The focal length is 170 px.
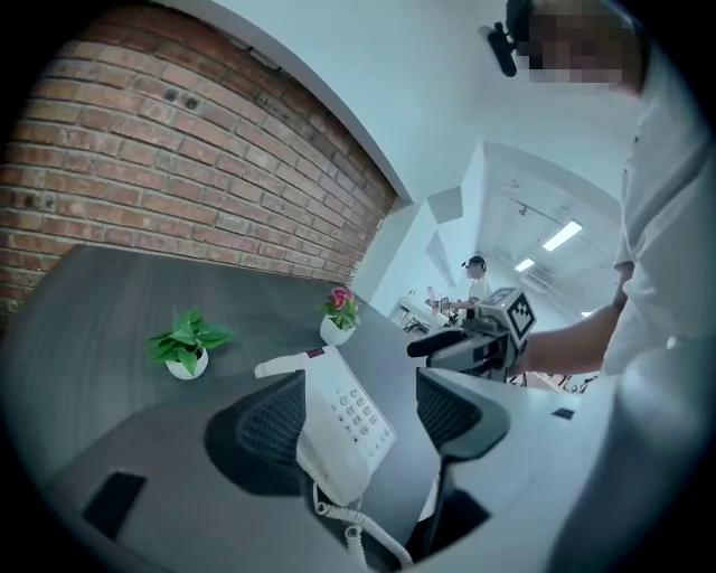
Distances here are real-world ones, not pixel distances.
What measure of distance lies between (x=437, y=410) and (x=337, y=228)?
2.787ft

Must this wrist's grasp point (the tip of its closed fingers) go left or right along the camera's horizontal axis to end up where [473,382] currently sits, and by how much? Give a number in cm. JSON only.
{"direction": "right", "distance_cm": 4.1}

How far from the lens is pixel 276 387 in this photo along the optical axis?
0.061 metres

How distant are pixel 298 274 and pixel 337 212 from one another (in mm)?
357

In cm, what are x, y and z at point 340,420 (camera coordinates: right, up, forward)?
(-2.4, -18.7, 20.5)

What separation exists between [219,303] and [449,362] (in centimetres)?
47.9

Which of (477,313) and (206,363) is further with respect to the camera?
(477,313)

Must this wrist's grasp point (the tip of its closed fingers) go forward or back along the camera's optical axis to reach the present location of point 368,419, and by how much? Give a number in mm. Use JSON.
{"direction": "forward", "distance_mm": 126}

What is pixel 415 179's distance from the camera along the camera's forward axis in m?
0.819

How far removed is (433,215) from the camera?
1085mm

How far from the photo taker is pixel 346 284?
1.121 metres

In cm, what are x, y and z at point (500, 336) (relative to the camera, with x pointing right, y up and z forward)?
(20.3, -6.7, 19.4)

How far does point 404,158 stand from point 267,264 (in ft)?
2.607

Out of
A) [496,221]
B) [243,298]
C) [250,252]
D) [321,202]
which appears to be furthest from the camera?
[496,221]

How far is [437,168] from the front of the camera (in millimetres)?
849

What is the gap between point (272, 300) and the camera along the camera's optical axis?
49.0cm

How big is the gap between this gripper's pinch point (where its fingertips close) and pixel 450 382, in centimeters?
5.8

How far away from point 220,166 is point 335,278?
0.765 m

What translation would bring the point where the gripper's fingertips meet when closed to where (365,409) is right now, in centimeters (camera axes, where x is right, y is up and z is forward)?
(0.5, -14.8, 13.9)

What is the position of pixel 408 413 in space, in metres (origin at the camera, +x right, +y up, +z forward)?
(0.120, -0.293, 0.337)

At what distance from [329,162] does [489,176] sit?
9.107ft

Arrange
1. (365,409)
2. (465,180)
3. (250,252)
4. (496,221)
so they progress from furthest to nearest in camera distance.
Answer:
(496,221) > (465,180) > (250,252) > (365,409)

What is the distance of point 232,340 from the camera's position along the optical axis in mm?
282

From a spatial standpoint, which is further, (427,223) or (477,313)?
(427,223)

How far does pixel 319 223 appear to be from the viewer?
2.398ft

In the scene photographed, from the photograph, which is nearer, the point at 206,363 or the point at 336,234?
the point at 206,363

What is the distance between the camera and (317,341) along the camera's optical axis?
0.427m
